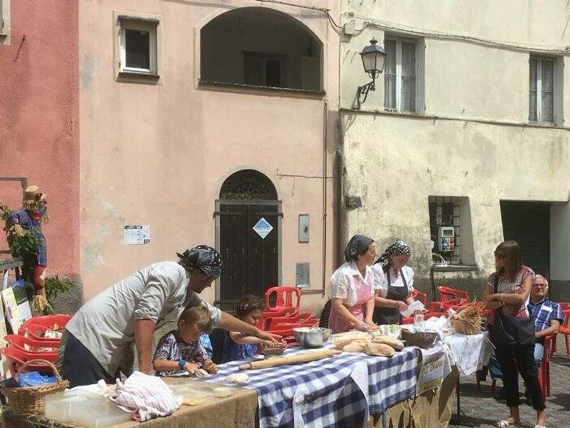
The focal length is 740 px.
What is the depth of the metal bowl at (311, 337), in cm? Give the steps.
Endpoints: (293, 335), (330, 335)
Real span ≈ 27.6 cm
Span in pixels = 330 − 293 = 37 px
Depth = focal length × real span / span in pixels = 740 × 27.6 / 37 = 552.0 cm
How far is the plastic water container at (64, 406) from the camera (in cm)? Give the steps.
Endpoints: (44, 400), (79, 399)
Real span ≈ 17.5 cm
Span in pixels = √((79 − 44)² + (400 − 399)²) = 35 px
Depth = focal length × real span / span in pixels = 740 × 17.5 / 35 = 370.0 cm
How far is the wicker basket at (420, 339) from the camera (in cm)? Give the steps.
Endpoints: (400, 334), (439, 339)
Real span ≈ 31.6 cm
Span in pixels = √((439 − 400)² + (339 − 334)²) = 39 px
Depth = focal length × real span / span in pixels = 740 × 31.6 / 39 = 599.6 cm
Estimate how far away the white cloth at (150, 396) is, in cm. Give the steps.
Endpoints: (126, 378), (167, 416)
Real span ≈ 26.9 cm
Span in pixels = √((167 − 126)² + (416 − 378)²) = 56 px
Depth = focal length × real span / span in pixels = 740 × 26.9 / 56 = 355.5 cm
